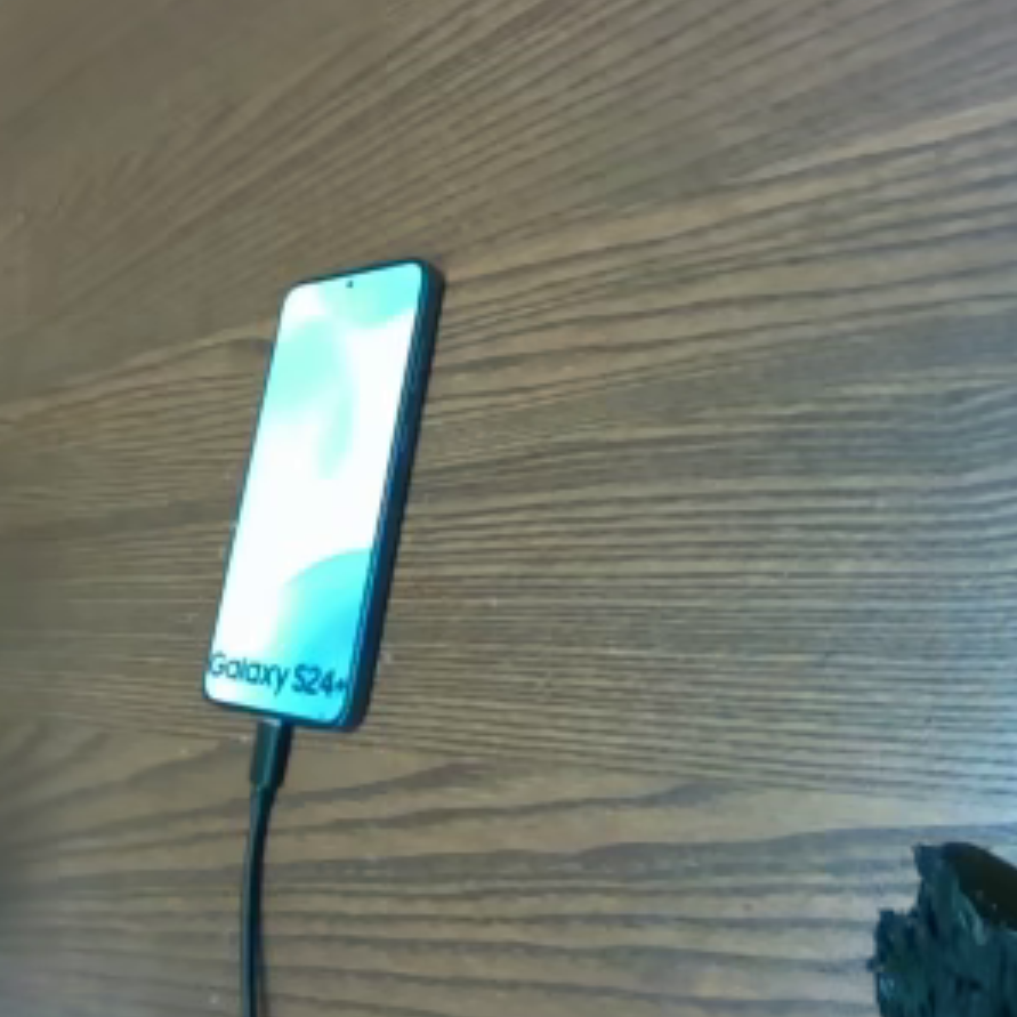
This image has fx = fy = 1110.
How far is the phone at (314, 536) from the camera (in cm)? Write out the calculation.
True size ≈ 15.6 cm
Edge pixels: (280, 716), (367, 269)
Size in the image = sqrt((367 - 280)^2 + (716 - 269)^2) = 455 px
Depth = focal length * true size / size in the image = 1110 * 15.6 / 455 = 38.1 cm
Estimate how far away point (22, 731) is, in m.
0.482
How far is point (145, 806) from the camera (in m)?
0.409
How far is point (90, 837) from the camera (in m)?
0.427
